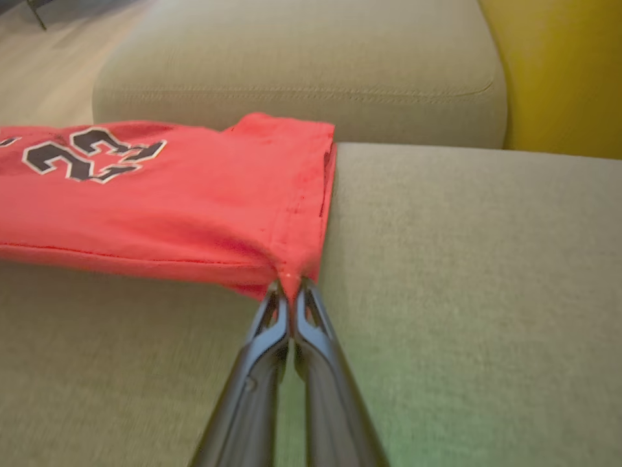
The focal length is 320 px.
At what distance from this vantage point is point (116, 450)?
13.7cm

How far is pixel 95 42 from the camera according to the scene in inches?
55.86

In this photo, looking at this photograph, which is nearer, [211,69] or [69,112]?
[211,69]

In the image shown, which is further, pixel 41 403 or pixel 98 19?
pixel 98 19

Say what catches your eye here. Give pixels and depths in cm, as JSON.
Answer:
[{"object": "yellow backrest", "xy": [597, 71], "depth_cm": 29.3}]

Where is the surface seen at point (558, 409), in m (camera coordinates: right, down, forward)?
(0.108, 0.077, 0.145)

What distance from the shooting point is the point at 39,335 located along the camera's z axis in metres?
0.166

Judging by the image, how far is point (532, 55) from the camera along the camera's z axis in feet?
1.076

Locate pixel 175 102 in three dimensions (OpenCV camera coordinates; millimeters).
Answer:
(-185, -179, 426)

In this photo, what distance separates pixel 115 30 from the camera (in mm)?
1506

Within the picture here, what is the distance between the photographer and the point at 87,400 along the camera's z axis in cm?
14.9

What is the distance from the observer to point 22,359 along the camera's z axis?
159 millimetres

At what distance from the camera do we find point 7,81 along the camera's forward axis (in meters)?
1.212

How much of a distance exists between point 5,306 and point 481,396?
0.262 metres

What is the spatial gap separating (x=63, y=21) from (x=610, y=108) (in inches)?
92.04

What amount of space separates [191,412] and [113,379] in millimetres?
45

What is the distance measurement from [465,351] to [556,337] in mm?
42

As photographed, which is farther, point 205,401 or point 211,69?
point 211,69
